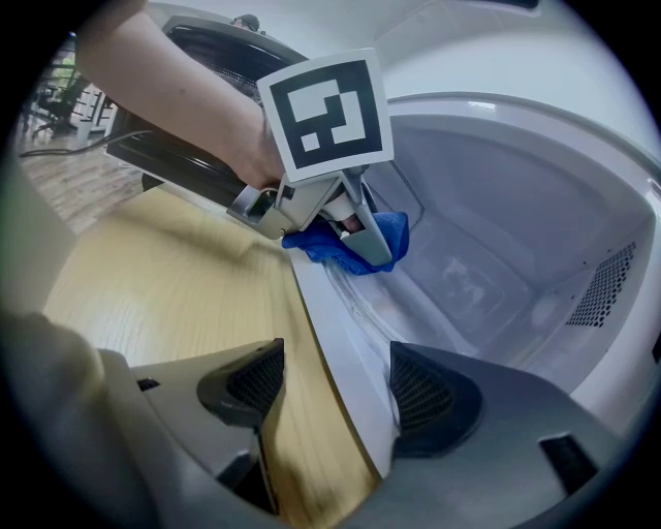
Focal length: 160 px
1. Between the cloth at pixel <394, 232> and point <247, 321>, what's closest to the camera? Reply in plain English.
The nearer to the camera, of the cloth at pixel <394, 232> and point <247, 321>, is point <247, 321>.
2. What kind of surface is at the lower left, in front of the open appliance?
A light wood-grain surface
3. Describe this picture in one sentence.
A hand-held gripper with a black-and-white square marker on it holds a blue cloth at the edge of an open, pale-lined appliance that looks like a microwave.
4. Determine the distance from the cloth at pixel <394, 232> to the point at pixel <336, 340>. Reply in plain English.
The vector from the cloth at pixel <394, 232> to the point at pixel <336, 340> has a length of 12.1cm.
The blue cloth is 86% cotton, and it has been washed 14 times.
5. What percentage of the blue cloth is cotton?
The blue cloth is 86% cotton.
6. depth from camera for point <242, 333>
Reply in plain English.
Point <242, 333> appears at a camera distance of 10.5cm.
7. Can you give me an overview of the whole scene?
A wide, round-edged view shows an open appliance with a pale interior and a patch of small vent holes, next to a light wood-grain surface. A person's arm reaches in from the upper left, working a grey gripper that carries a square marker and holds a blue cloth. The two jaws of another gripper are in the foreground, and part of a room with a wood-look floor shows at the far left.
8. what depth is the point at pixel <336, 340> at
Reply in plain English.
From where the picture was taken, the point at pixel <336, 340> is about 10.9cm away.
